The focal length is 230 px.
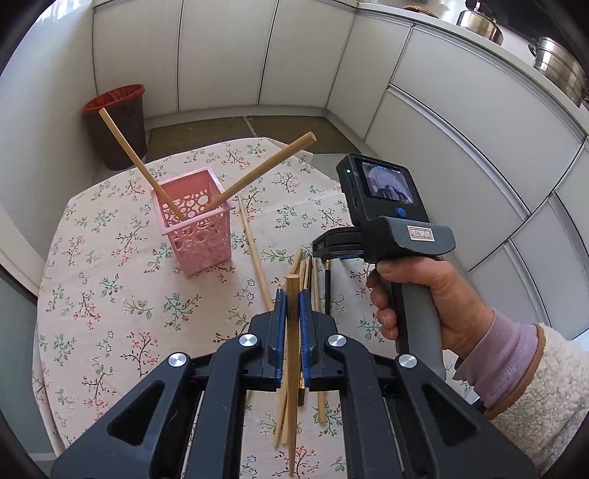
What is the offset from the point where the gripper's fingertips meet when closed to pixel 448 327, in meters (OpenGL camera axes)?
(0.123, -0.034, -0.011)

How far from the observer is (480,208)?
0.54 m

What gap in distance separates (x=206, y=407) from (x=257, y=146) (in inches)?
18.02

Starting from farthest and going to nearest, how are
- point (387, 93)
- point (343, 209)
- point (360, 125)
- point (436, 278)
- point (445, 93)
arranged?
point (360, 125)
point (387, 93)
point (445, 93)
point (343, 209)
point (436, 278)

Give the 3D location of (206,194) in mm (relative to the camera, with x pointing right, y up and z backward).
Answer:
(-107, 56, -259)

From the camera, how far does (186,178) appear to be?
22.9 cm

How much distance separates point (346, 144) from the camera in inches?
42.29

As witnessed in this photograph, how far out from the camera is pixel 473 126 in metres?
0.47

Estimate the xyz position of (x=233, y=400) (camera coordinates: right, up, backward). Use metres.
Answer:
(-0.016, -0.041, -0.047)

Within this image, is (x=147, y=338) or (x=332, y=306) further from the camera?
(x=332, y=306)

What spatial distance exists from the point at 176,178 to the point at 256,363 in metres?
0.22

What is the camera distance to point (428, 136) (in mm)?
647

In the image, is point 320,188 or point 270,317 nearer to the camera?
point 270,317

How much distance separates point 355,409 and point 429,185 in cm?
85.8

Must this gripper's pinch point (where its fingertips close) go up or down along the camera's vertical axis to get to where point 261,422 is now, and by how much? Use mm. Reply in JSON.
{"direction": "down", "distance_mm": 158}

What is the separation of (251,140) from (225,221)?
284 mm

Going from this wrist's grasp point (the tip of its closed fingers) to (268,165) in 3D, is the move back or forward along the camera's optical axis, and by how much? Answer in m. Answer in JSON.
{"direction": "forward", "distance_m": 0.045}

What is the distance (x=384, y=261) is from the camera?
157 millimetres

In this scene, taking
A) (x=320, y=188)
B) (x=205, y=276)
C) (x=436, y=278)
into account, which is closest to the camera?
(x=436, y=278)

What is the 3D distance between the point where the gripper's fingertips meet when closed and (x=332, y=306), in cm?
16.7

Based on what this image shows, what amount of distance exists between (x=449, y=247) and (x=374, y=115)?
0.92 meters

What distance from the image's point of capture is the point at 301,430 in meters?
0.18

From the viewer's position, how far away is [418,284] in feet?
0.50

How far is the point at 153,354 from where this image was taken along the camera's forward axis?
197 mm

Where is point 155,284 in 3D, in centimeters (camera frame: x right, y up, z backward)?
(-17.6, -5.5, -24.7)

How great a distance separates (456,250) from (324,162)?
2.118ft

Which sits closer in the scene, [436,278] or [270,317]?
[270,317]
